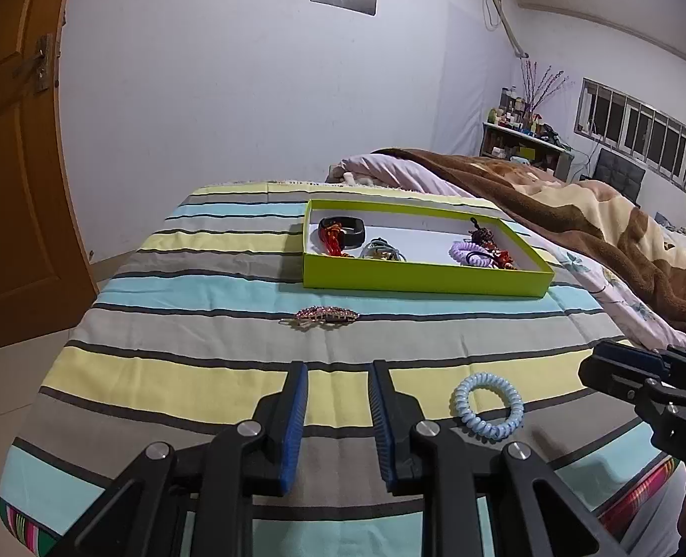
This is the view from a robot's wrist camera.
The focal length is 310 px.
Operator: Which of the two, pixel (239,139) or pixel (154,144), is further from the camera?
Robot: pixel (239,139)
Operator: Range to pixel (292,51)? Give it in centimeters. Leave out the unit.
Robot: 108.1
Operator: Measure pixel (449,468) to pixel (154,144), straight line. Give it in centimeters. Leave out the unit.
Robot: 133.2
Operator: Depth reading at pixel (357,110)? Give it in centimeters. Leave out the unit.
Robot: 144.2
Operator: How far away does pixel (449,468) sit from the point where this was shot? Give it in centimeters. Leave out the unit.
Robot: 5.9
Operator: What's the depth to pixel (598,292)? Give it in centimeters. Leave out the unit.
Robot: 45.3
